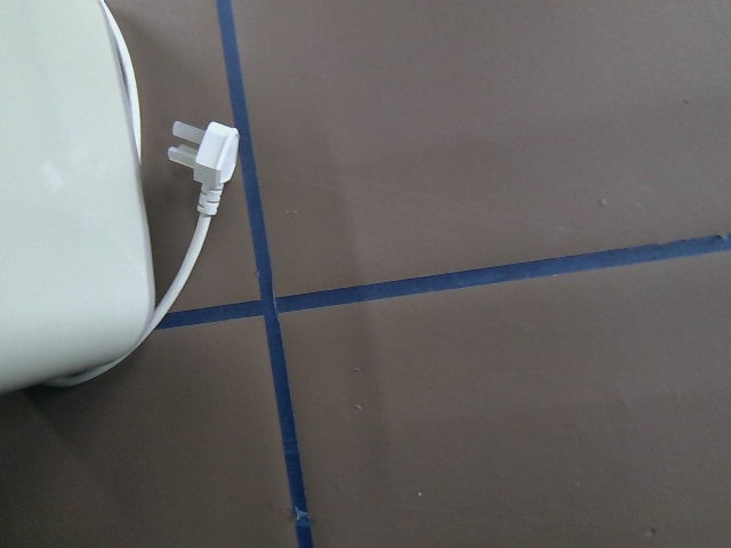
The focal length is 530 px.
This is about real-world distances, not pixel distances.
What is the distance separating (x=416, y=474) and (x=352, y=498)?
4.4 cm

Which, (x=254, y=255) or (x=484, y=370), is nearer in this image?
(x=484, y=370)

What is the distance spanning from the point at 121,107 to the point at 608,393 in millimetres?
340

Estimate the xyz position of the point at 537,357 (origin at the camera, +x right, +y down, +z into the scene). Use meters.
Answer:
(0.102, 0.048, 0.315)

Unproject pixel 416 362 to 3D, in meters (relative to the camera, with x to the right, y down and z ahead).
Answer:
(0.031, 0.053, 0.327)

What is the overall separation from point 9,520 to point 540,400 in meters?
0.375

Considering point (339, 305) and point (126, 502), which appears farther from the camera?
point (126, 502)

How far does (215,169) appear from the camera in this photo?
0.313 meters

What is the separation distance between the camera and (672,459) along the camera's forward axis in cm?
30.4

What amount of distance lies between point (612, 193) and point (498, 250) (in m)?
0.072

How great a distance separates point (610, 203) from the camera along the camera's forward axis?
0.308 meters

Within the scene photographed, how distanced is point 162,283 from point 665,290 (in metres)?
0.310

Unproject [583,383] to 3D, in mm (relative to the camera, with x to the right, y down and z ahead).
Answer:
(127, 62, 311)

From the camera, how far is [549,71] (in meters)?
0.312

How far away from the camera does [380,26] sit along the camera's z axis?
328 mm

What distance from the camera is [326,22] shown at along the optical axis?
1.094ft

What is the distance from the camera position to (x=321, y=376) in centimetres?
33.7

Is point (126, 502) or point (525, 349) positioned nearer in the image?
point (525, 349)

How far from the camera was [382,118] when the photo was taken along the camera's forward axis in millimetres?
328

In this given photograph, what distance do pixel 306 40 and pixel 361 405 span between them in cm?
23.3

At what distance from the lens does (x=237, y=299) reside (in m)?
0.345
